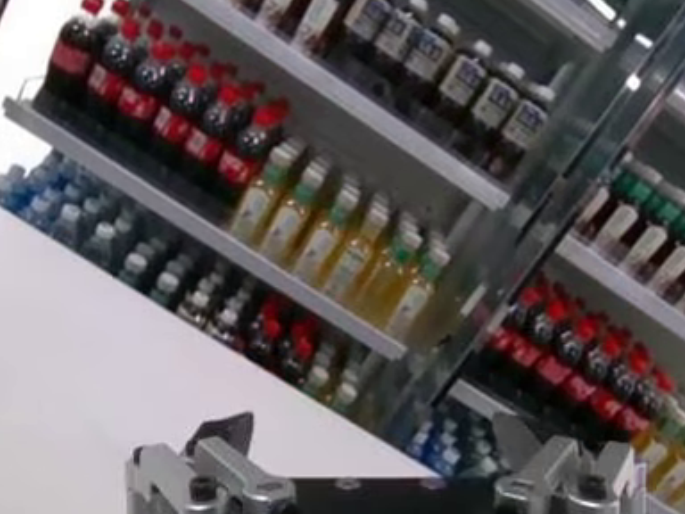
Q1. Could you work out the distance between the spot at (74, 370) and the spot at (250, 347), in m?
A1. About 0.728m.

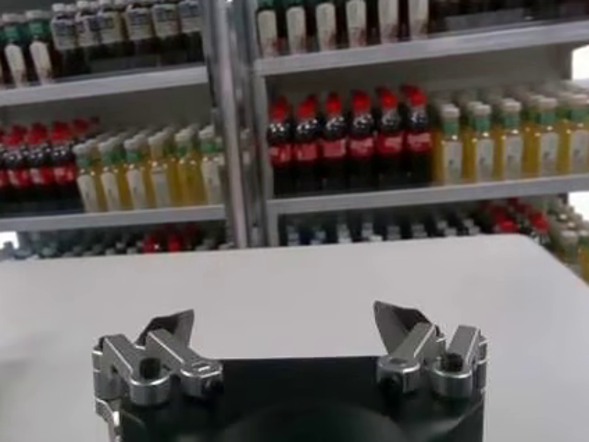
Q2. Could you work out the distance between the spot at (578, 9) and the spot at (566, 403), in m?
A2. About 1.061m.

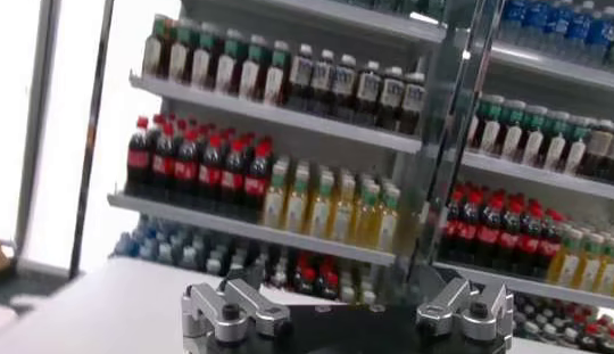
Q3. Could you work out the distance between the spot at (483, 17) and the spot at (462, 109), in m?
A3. About 0.237m.

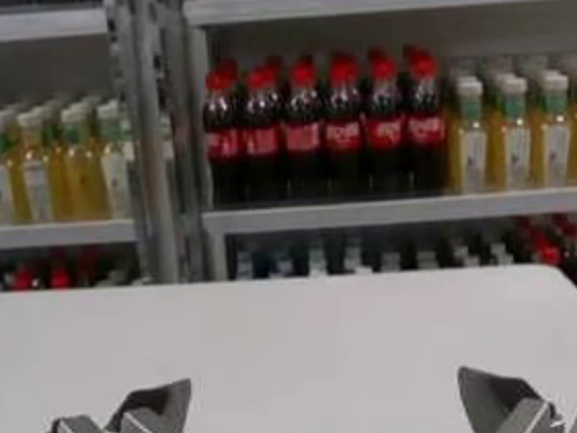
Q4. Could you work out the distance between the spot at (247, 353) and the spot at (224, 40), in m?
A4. About 1.026m.

